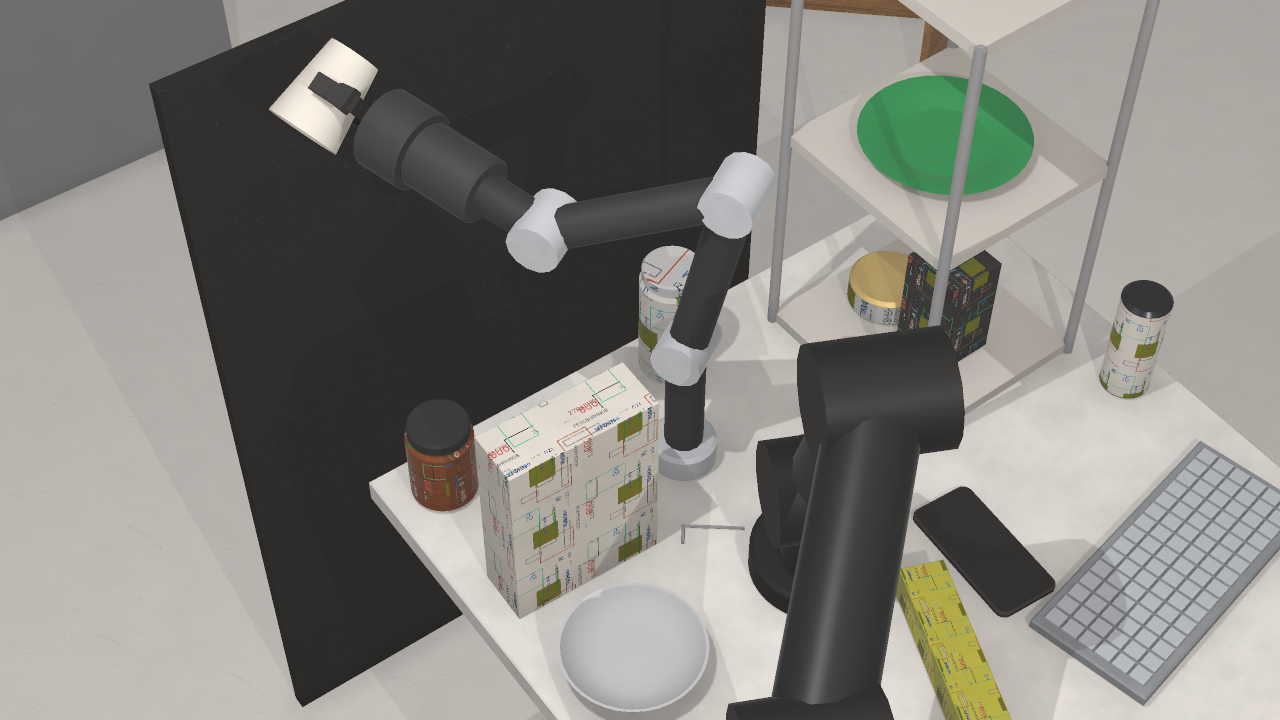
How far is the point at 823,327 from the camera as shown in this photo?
7.081ft

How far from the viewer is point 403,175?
1.83 meters

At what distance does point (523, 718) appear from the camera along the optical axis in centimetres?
286.5

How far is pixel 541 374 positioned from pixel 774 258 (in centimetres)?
67.7

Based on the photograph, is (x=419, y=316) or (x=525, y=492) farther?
(x=419, y=316)

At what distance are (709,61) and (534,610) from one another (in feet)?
2.82

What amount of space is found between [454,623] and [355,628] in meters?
0.19

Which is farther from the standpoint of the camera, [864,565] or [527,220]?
[527,220]

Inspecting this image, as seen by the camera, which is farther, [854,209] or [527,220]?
[854,209]

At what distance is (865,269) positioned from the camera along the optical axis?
2167mm

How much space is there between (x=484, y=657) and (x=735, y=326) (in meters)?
0.95

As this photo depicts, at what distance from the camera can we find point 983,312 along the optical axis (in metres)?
2.09

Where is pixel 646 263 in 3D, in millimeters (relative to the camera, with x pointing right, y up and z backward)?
(7, 98, -2029)

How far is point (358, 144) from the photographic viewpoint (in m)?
1.84

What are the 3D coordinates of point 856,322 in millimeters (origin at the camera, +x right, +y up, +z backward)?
(234, 41, -2163)

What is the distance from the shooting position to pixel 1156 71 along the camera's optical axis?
3.80 meters

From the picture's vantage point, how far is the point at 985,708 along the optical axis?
181.5 cm
